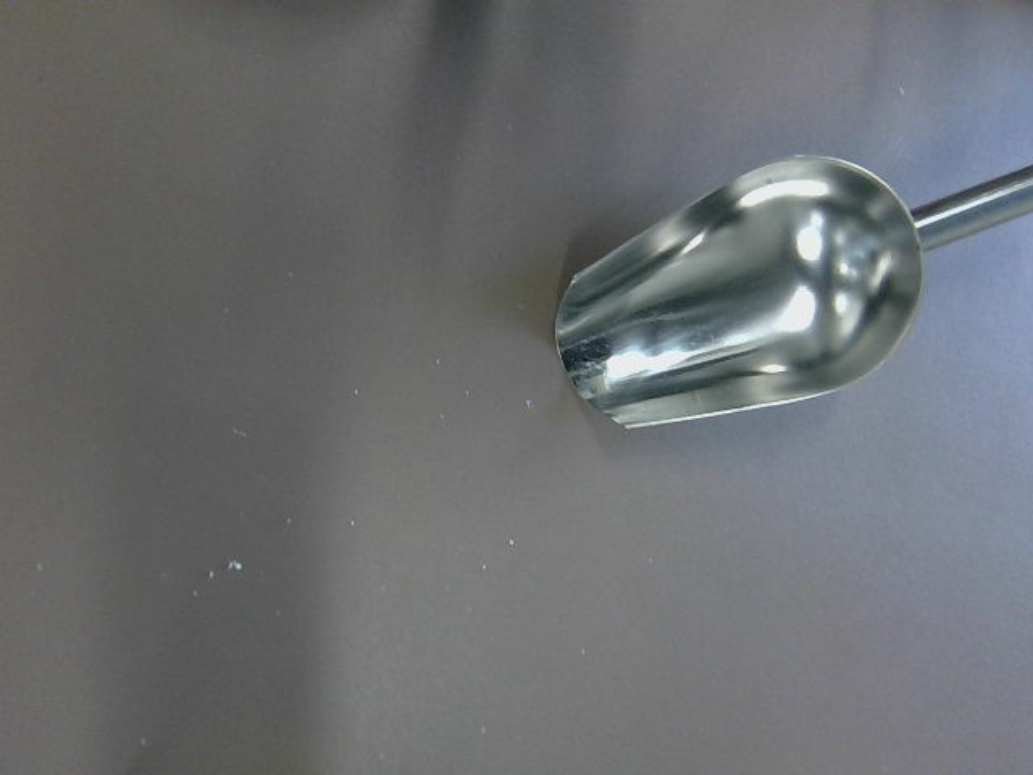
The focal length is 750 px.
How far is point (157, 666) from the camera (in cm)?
31.7
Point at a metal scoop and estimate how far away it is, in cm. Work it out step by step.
Location: (772, 291)
Edges: (746, 175), (859, 376)
Span in pixels = √((859 − 746)² + (376 − 175)²) = 231 px
Real span ≈ 9.6 cm
Distance from the camera = focal length × real span / span in pixels = 750 × 9.6 / 231 = 31.2 cm
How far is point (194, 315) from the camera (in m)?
0.312
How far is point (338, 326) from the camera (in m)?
0.319
